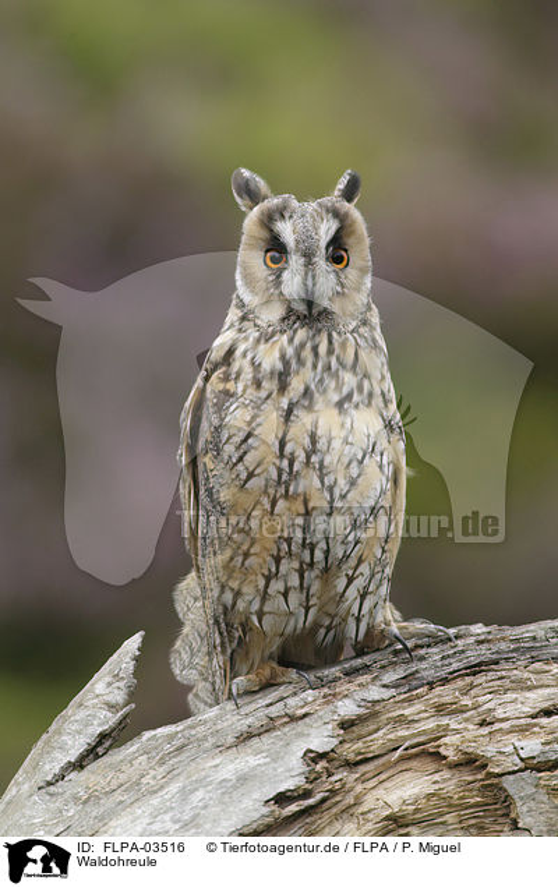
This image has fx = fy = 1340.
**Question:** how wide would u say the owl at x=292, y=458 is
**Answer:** Approximately 137 millimeters

